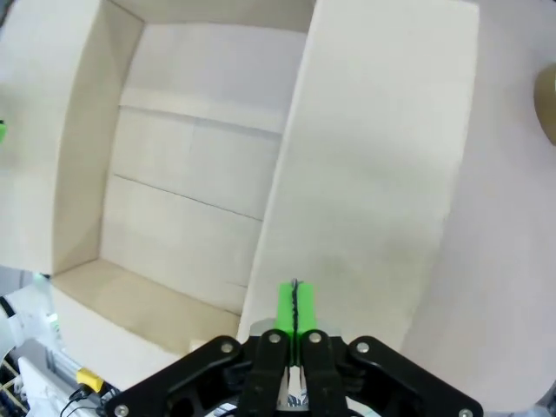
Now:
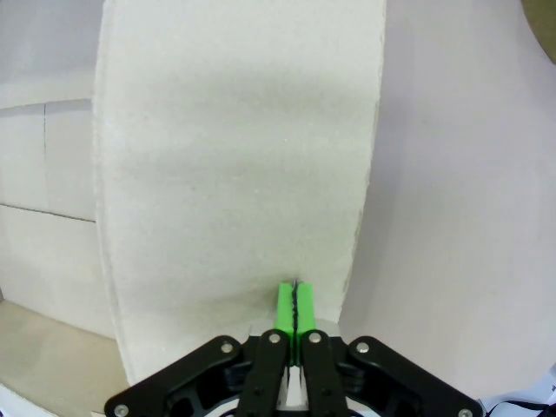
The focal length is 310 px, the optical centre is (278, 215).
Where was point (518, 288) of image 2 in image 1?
[510, 312]
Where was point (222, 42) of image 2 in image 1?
[354, 122]
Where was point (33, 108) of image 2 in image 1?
[185, 118]
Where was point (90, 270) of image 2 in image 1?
[203, 243]
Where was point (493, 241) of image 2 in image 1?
[491, 268]
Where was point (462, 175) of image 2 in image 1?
[472, 218]
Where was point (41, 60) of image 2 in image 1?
[197, 85]
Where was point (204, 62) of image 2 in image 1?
[344, 130]
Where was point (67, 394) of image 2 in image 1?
[159, 330]
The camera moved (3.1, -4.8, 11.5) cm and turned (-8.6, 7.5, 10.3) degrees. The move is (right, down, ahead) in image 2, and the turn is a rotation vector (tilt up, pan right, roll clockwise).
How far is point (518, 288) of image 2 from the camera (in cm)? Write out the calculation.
Same point in image 1: (510, 312)
Lens distortion: too large to triangulate
Estimated depth ≈ 22.9 cm
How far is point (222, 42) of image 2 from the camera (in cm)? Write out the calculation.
Same point in image 1: (354, 122)
Lens distortion: too large to triangulate
Estimated depth ≈ 9.2 cm
